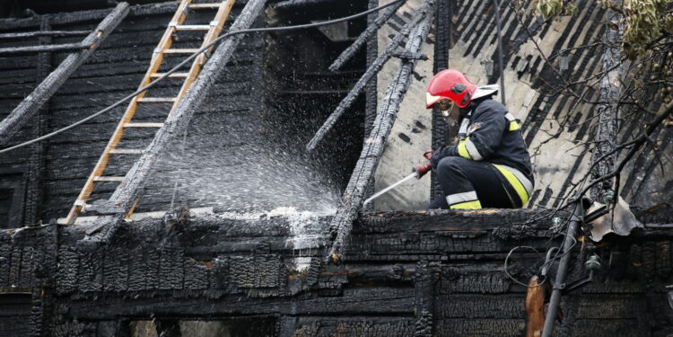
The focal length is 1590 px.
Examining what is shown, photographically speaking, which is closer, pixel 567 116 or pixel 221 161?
pixel 567 116

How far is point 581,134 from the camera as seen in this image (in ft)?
57.1

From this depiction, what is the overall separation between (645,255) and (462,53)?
9.24m

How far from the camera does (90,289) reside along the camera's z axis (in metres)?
11.9

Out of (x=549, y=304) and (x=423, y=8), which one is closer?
(x=549, y=304)

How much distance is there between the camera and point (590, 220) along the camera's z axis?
30.6 feet

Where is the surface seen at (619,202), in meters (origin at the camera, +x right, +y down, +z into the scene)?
(1.67, 0.20, 9.37)

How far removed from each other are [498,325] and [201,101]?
193 inches

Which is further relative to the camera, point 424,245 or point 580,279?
point 424,245

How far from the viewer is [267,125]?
18.9 m

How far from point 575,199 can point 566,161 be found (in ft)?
28.6

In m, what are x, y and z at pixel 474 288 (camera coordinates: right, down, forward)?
(0.89, 0.78, 10.26)

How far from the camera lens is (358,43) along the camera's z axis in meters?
14.4

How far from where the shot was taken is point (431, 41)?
18.4 m

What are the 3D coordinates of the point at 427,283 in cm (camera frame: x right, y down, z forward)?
(59, 75, 1035)

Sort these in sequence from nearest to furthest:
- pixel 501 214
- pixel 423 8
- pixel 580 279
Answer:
pixel 580 279 → pixel 501 214 → pixel 423 8

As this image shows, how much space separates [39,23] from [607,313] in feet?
41.5

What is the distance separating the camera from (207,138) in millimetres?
18891

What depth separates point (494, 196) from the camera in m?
11.3

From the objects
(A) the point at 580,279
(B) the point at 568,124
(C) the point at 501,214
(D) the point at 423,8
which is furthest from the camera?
(B) the point at 568,124

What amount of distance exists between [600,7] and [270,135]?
163 inches

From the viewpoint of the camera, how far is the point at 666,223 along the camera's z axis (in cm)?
953

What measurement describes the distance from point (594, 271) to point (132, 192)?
13.9ft
